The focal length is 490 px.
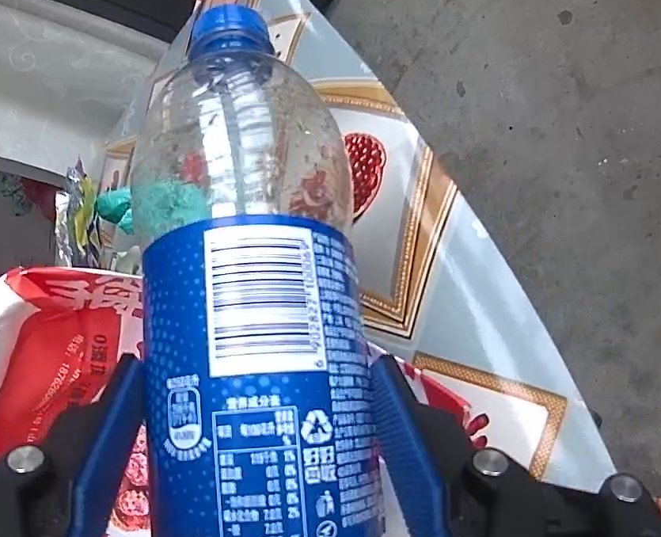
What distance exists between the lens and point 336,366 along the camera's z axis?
0.101 m

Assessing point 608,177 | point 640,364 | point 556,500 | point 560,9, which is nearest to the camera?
point 556,500

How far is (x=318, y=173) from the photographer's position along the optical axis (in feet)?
0.379

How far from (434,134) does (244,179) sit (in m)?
0.774

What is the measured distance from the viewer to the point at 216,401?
91 millimetres

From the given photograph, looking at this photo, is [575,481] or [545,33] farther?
[545,33]

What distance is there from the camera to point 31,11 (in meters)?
0.786

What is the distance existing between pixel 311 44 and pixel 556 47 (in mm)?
549

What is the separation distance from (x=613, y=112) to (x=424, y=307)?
572mm

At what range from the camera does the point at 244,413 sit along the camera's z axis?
0.090 m

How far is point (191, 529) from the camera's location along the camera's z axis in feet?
0.276

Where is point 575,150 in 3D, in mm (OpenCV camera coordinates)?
(356, -162, 621)

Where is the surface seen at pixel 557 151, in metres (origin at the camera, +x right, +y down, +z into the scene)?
(0.338, -0.164, 0.644)

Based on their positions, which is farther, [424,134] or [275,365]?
[424,134]

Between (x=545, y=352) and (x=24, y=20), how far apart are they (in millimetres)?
1084

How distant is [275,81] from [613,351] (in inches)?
23.10

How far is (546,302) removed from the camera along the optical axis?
0.626 meters

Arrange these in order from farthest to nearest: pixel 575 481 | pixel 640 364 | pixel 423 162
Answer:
pixel 640 364, pixel 423 162, pixel 575 481

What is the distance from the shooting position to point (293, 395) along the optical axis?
9.3 centimetres

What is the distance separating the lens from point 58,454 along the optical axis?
0.239 feet

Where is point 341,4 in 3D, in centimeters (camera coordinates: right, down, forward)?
(4.8, -64.9, 108.3)

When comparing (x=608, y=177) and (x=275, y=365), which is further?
(x=608, y=177)
